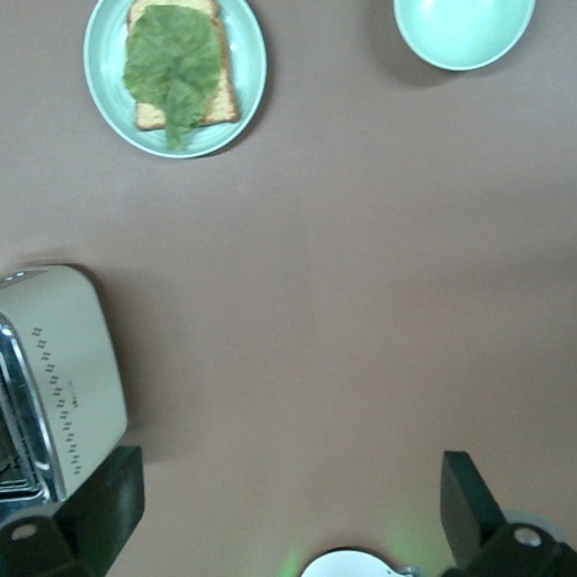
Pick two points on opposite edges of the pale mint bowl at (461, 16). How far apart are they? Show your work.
True span: about 13.1 cm
Edge pixels: (395, 18), (529, 18)
Span in the image = 529 - 395 = 134 px
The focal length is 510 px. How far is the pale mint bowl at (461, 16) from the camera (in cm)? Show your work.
Distance from the camera = focal length * true span / span in the image = 510 * 13.1 / 134 = 49.9 cm
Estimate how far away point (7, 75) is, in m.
0.581
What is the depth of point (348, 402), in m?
0.664
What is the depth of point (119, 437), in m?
0.649
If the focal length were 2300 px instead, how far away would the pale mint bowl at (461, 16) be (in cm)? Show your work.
Distance from the camera = focal length * true span / span in the image = 2300 * 13.1 / 134 = 224.9 cm
